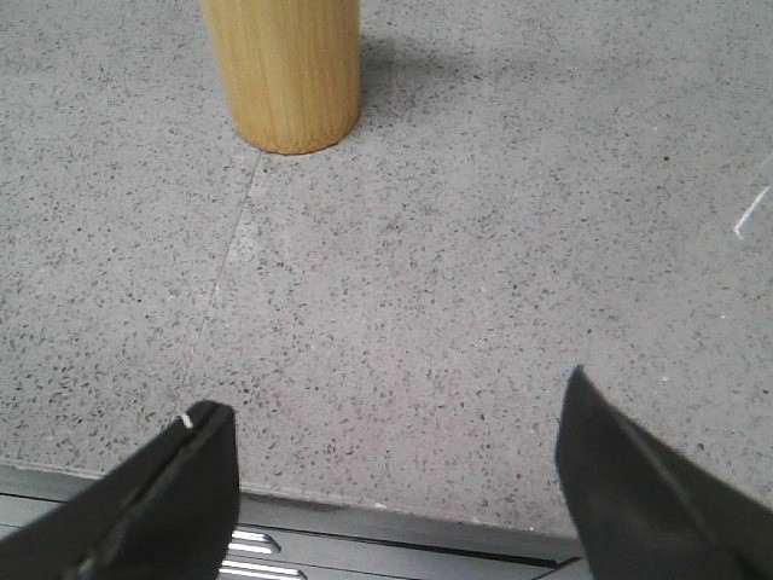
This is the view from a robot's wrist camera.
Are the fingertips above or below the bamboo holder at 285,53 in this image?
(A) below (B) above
A
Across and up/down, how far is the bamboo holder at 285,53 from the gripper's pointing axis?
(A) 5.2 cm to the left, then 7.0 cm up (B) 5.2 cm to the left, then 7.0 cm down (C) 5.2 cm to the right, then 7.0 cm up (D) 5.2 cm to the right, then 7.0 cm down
A
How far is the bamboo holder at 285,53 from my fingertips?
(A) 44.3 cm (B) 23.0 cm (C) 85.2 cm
B
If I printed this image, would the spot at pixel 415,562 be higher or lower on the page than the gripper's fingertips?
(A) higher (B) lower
B
